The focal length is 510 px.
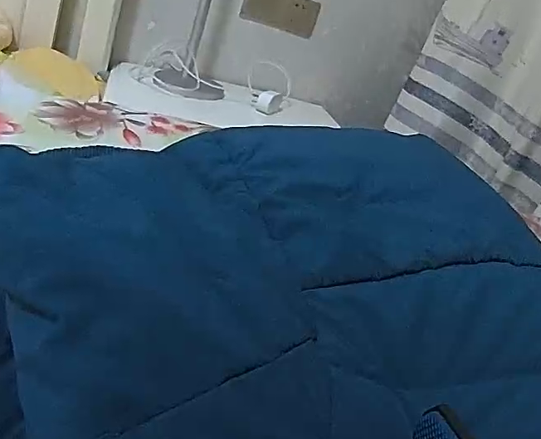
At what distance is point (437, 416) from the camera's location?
0.101m

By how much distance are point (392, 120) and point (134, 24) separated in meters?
0.600

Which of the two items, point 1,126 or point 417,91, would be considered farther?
point 417,91

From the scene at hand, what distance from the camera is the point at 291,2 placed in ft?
3.686

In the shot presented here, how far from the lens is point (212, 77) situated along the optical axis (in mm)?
1181

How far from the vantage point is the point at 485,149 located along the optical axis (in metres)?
0.956

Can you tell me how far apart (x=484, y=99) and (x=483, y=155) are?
11.3 centimetres

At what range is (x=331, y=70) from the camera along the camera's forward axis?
1231 millimetres

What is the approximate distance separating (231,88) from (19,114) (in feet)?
2.629

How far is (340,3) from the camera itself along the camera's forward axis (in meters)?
1.143

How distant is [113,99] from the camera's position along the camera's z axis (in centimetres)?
89.2

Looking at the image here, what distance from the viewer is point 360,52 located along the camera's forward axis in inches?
47.89

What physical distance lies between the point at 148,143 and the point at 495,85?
79.9cm

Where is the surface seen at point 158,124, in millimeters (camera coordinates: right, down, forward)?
(-96, -84, 436)

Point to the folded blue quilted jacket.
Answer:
(280, 379)

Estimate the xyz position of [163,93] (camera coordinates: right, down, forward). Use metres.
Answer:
(-0.209, -0.256, 0.990)
